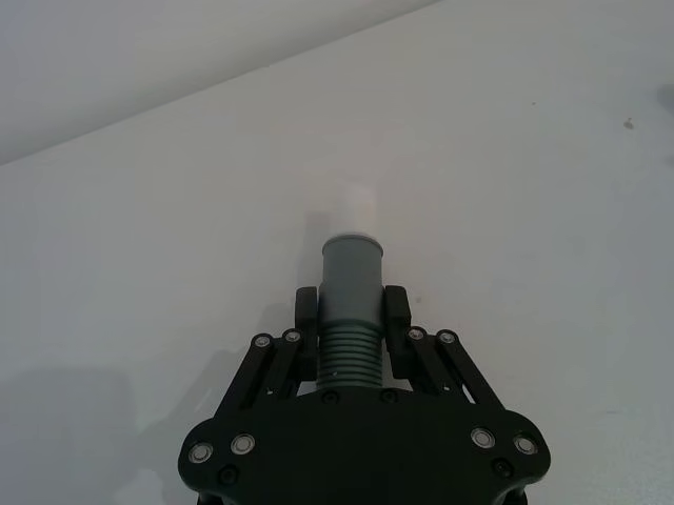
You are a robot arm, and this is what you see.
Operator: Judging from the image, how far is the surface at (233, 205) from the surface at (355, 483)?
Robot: About 180 mm.
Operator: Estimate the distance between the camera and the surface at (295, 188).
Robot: About 240 mm.
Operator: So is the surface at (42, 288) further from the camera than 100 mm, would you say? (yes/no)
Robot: Yes.
